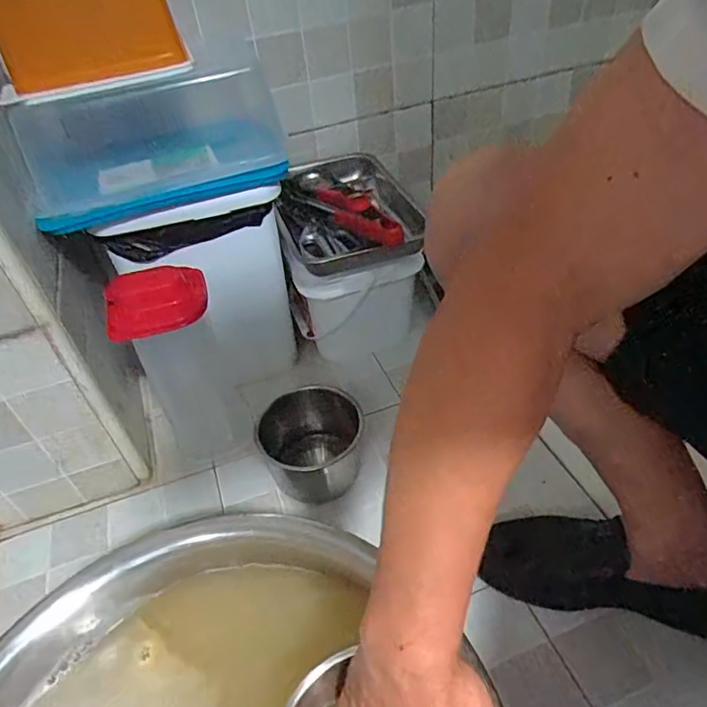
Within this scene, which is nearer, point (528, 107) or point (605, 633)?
point (605, 633)

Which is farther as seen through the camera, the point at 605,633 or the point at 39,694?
the point at 605,633

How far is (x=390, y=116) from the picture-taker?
942 mm

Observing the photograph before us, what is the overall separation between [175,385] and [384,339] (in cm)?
34.5

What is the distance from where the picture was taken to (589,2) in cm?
94.6

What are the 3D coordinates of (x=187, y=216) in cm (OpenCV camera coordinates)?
(-20.2, -16.7, 64.6)

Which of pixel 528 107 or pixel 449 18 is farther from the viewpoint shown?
pixel 528 107

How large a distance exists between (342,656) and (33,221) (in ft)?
1.849

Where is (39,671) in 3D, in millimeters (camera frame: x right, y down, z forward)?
(-286, 290, 485)

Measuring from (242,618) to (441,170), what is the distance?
33.77 inches

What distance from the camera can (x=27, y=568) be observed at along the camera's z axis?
2.195 ft

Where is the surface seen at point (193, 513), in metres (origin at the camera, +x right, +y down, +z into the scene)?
(-0.225, 0.225, 0.743)

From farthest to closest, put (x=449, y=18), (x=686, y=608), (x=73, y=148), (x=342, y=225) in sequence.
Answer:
1. (x=449, y=18)
2. (x=342, y=225)
3. (x=73, y=148)
4. (x=686, y=608)

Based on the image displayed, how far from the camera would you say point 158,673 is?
1.589 ft

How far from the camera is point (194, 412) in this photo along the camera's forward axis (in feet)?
2.846

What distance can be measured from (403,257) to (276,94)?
334 millimetres

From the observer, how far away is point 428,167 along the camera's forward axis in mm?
1051

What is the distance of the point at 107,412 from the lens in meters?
0.662

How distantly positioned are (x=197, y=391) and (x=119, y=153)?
36.6 centimetres

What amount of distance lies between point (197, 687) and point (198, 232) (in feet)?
1.628

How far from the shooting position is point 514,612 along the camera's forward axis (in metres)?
0.590

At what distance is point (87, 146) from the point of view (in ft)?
2.153

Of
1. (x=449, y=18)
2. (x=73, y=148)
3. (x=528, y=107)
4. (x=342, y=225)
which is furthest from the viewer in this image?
(x=528, y=107)
